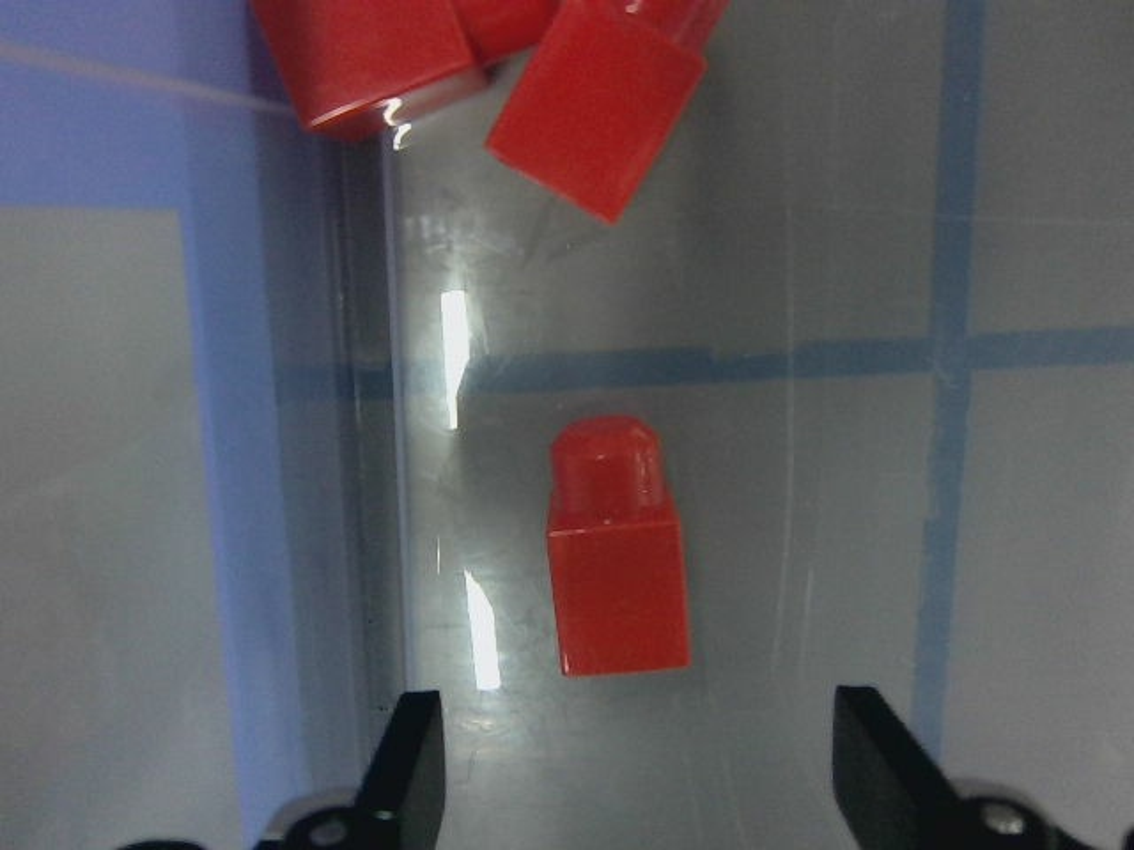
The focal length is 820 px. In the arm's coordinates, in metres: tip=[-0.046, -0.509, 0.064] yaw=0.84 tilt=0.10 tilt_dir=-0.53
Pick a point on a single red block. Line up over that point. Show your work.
Single red block: pixel (619, 551)
Spot straight below the gripper: (622, 641)
Error right in the image: about -0.001 m
Error up in the image: about 0.022 m
Image right, in the arm's axes = (cos(yaw), sin(yaw)) = (cos(0.84), sin(0.84)) = (0.667, 0.745)
Image up, in the arm's axes = (-sin(yaw), cos(yaw)) = (-0.745, 0.667)
Move = error right * image right + error up * image up = -0.001 * (0.667, 0.745) + 0.022 * (-0.745, 0.667) = (-0.017, 0.014) m
Target = tip + move = (-0.046, -0.509) + (-0.017, 0.014) = (-0.063, -0.495) m
Distance to move = sqrt((-0.017)^2 + 0.014^2) = 0.022 m
Lined up to begin with (within 0.02 m)? 0.022 >= 0.02, so no
